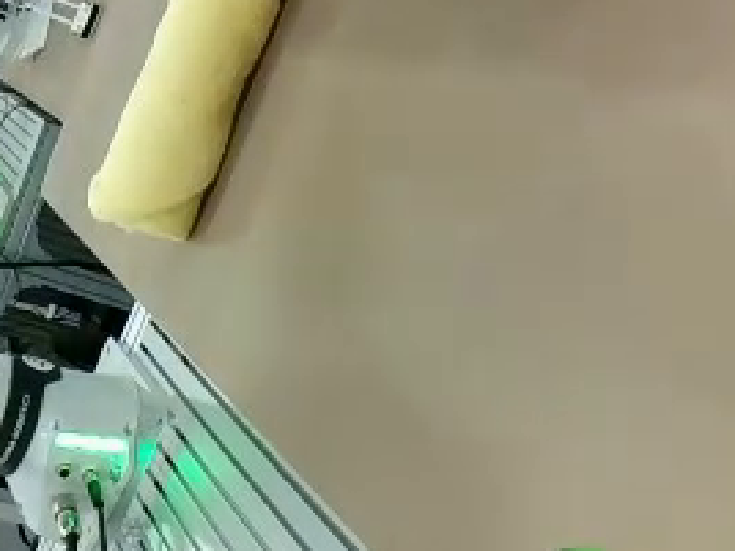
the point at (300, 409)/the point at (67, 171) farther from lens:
the point at (67, 171)
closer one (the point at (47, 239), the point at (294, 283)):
the point at (294, 283)
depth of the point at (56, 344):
84.6 inches
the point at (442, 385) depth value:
17.2 inches
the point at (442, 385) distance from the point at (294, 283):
6.2 inches
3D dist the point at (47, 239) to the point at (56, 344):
10.7 inches
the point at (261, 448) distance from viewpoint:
32.9 inches
